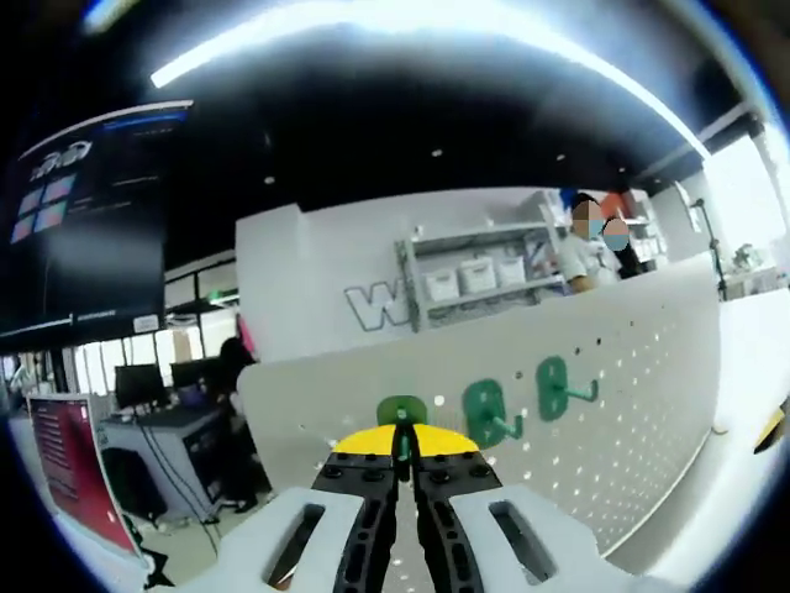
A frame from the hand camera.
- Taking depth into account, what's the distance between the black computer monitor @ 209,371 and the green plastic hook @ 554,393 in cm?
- roughly 340.2 cm
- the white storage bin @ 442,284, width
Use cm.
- My estimate is 25.9 cm.
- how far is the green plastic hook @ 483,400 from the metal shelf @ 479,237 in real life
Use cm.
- Roughly 244.2 cm in a straight line.
